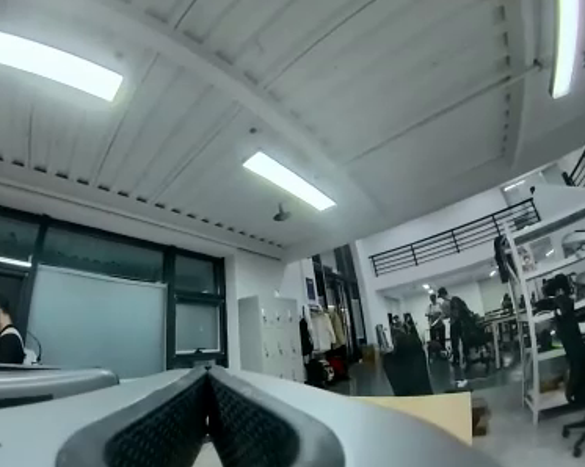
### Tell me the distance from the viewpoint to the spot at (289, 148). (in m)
2.16

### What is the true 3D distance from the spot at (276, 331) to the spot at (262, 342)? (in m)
0.32

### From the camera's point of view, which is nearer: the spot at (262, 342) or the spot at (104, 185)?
spot at (104, 185)

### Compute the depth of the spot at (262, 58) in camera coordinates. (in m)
1.36

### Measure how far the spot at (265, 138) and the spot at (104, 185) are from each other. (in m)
1.73

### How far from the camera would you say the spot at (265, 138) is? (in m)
1.99

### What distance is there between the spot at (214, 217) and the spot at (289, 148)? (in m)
1.45

